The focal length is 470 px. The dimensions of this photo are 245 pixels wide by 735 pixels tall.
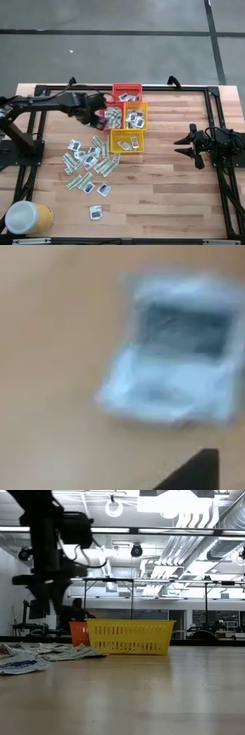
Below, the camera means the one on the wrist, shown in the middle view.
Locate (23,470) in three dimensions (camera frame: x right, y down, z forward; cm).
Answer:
(-3.8, 4.2, 19.9)

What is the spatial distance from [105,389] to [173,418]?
0.03 metres

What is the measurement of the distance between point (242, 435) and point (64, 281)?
90mm

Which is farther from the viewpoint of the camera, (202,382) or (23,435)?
(23,435)

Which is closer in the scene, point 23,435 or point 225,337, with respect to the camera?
point 225,337

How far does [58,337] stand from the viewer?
190 millimetres

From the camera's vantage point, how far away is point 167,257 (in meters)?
0.18

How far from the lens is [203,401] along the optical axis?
175 millimetres

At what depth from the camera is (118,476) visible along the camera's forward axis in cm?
19.1

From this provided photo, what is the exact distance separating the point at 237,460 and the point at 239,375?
34 mm

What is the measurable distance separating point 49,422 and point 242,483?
8.0 cm

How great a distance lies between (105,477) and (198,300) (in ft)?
0.26

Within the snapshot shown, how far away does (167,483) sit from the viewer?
8.5 cm

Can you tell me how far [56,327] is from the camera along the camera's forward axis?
0.622 ft

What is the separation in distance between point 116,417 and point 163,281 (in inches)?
2.18

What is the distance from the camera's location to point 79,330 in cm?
18.8

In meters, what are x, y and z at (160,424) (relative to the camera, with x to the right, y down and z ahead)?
(0.015, 0.022, 0.184)

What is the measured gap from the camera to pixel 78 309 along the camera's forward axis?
18.7cm

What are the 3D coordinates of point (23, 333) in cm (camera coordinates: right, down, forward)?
(-3.6, -1.3, 19.3)

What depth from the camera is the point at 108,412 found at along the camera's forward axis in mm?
188
